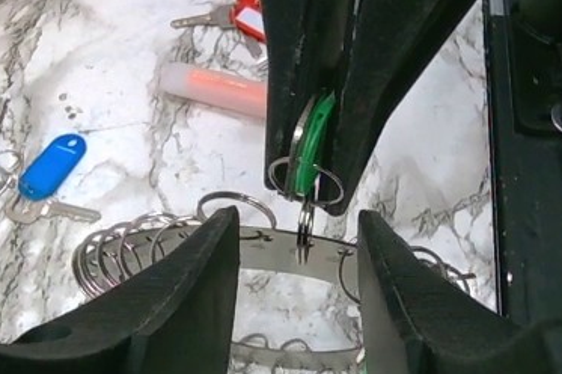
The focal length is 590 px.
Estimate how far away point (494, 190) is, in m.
0.35
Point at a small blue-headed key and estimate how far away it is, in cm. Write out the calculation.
Pixel: (45, 172)
Endpoints: (27, 197), (77, 135)
Span in the image = √((77 - 27)² + (197 - 135)²) = 80 px
Physical span ≈ 4.7 cm
Distance = focal length × physical span / span in the image = 590 × 4.7 / 80 = 34.7 cm
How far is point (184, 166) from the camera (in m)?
0.35
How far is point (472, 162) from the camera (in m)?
0.35
